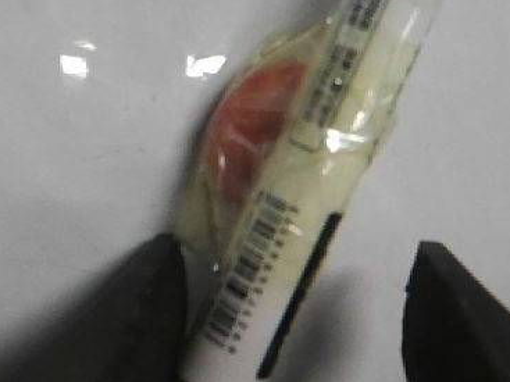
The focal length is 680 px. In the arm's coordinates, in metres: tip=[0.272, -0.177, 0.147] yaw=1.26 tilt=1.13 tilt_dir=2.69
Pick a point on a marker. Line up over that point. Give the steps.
Marker: at (339, 93)
Where the gripper would land: (295, 288)
Offset right in the image ≈ -0.006 m, after correcting for the viewing angle (in raw pixels, the point is right of the landing spot)
Offset up in the image ≈ 0.014 m
Image right, in the arm's axes = (cos(yaw), sin(yaw)) = (cos(1.26), sin(1.26)) = (0.306, 0.952)
Image up, in the arm's axes = (-sin(yaw), cos(yaw)) = (-0.952, 0.306)
Move = offset right × image right + offset up × image up = -0.006 × (0.306, 0.952) + 0.014 × (-0.952, 0.306) = (-0.015, -0.001) m
New position = tip + move = (0.272, -0.177) + (-0.015, -0.001) = (0.257, -0.178) m
Distance to move = √((-0.015)² + (-0.001)²) = 0.015 m
Lined up already (within 0.02 m)? 0.015 < 0.02, so yes
